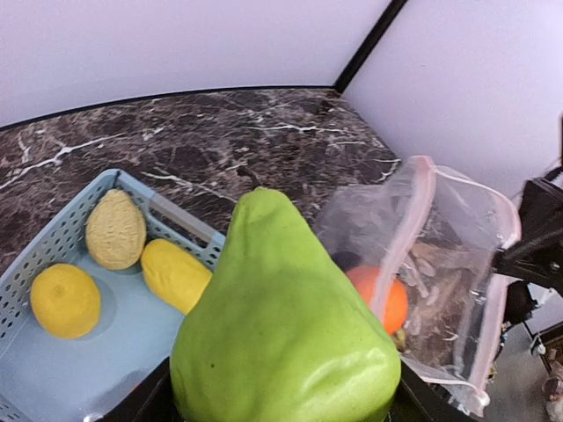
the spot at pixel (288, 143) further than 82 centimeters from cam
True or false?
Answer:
false
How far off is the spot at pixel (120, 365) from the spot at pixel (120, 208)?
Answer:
about 17.0 centimeters
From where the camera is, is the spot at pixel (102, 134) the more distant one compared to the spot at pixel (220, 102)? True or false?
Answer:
false
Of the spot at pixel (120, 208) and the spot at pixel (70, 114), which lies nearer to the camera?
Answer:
the spot at pixel (120, 208)
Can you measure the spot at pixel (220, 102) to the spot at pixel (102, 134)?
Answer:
about 25.4 centimeters
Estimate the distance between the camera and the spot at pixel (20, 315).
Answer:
about 23.1 centimeters
